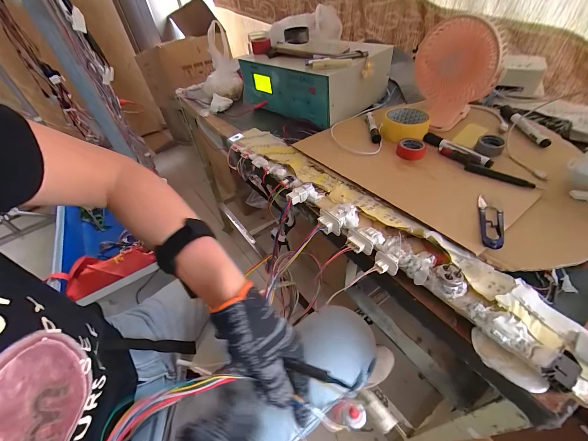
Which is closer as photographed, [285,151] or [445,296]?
[445,296]

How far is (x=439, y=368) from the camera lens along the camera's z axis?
0.41 m

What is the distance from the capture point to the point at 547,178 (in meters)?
0.42

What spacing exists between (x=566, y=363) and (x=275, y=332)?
260 mm

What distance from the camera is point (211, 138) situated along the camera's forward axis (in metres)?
1.15

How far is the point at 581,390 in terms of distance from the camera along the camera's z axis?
0.22 metres

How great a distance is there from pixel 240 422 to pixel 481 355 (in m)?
0.27

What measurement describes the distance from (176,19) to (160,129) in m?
0.98

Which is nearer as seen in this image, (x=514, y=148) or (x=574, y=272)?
(x=574, y=272)

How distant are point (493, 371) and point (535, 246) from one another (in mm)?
169

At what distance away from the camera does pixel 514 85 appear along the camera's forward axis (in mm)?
575

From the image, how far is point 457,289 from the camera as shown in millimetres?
289

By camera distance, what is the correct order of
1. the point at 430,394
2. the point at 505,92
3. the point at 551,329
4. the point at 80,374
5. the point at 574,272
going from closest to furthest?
the point at 80,374 → the point at 551,329 → the point at 574,272 → the point at 505,92 → the point at 430,394

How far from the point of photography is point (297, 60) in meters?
0.61

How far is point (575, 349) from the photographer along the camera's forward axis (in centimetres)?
24.9

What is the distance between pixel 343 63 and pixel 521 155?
1.248 feet

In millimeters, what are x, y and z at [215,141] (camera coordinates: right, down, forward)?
(-351, -353, 1160)

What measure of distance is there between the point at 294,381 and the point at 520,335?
22.7 centimetres

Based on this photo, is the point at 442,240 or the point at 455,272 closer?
the point at 455,272

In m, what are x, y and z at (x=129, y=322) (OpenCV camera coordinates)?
(-0.302, 0.186, 0.474)

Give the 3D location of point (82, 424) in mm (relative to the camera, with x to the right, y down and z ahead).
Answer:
(-196, 189, 239)

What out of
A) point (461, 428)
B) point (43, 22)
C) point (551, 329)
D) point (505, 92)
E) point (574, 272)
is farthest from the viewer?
point (505, 92)

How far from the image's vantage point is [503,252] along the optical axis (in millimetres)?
316
